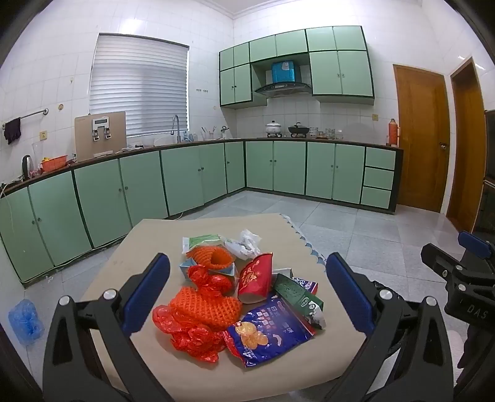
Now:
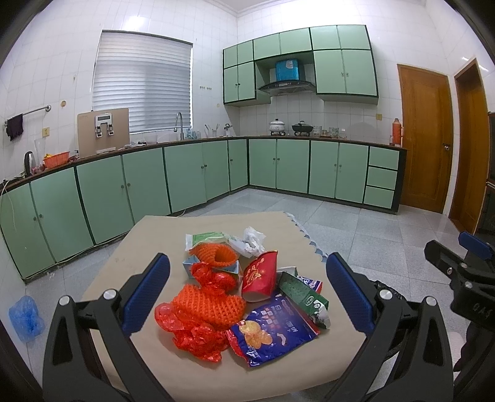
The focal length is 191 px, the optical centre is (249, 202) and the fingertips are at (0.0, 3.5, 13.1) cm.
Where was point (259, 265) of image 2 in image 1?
[255, 267]
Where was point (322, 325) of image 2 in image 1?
[318, 326]
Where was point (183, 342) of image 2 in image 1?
[181, 343]
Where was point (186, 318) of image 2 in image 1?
[184, 319]
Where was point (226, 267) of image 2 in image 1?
[222, 270]
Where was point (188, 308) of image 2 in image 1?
[186, 309]
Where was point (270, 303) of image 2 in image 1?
[266, 304]
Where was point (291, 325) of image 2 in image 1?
[287, 325]
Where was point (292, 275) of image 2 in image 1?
[287, 276]
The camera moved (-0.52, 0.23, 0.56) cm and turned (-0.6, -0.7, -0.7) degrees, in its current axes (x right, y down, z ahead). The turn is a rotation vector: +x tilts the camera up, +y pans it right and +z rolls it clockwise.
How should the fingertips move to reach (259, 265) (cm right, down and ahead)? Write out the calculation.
Match in image 1: (255, 267)
Lens distortion: small
With the camera's turn undone = (255, 267) rotated by (0.6, 0.7, 0.7) degrees = (257, 265)
Shift in x = 257 - 259 = -2 px, too small to triangulate
Depth by eye ≈ 32.9 cm
Right of the camera ≈ 1.9 cm
Down from the camera ≈ 11.2 cm
Offset = (right, down, depth) - fingertips = (1.9, 11.2, 32.9) - (0.0, 3.5, 13.1) = (1.9, 7.7, 19.8) cm
Between the fingers? no
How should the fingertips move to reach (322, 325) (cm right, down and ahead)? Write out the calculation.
Match in image 1: (318, 326)
Lens distortion: too large to triangulate
Depth by eye ≈ 24.0 cm
Right of the camera ≈ 11.7 cm
Down from the camera ≈ 19.5 cm
Offset = (right, down, depth) - fingertips = (11.7, 19.5, 24.0) - (0.0, 3.5, 13.1) = (11.7, 16.0, 10.9) cm
Between the fingers? no
